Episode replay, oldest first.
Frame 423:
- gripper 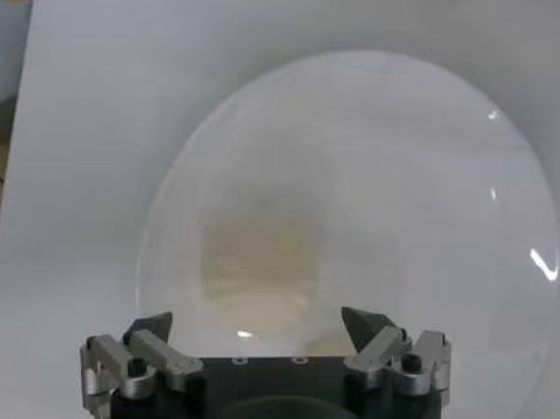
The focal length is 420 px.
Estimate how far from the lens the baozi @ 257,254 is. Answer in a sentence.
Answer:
By my estimate, the baozi @ 257,254 is 283 mm from the camera.
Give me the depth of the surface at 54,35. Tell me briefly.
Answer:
The depth of the surface at 54,35 is 253 mm.
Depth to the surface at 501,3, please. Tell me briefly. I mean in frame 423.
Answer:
The depth of the surface at 501,3 is 340 mm.
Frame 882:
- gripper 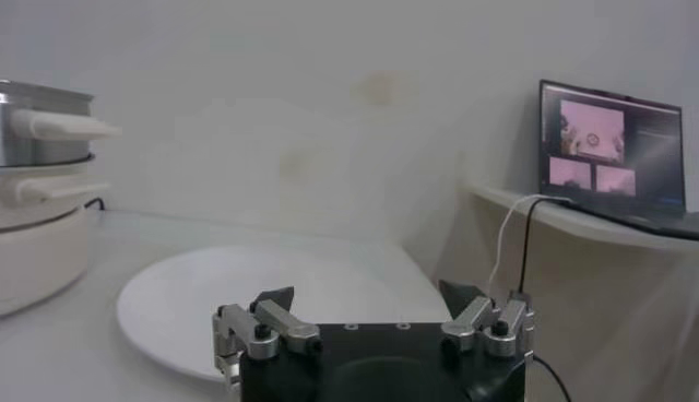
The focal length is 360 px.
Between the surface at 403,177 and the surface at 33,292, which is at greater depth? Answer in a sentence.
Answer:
Out of the surface at 403,177 and the surface at 33,292, the one further from the camera is the surface at 403,177.
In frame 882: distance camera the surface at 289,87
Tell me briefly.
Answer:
The depth of the surface at 289,87 is 724 mm.
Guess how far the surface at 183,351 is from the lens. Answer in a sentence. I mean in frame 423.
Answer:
The estimated depth of the surface at 183,351 from the camera is 271 mm.
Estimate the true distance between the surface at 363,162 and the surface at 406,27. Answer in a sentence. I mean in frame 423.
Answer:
The vector from the surface at 363,162 to the surface at 406,27 has a length of 106 mm.
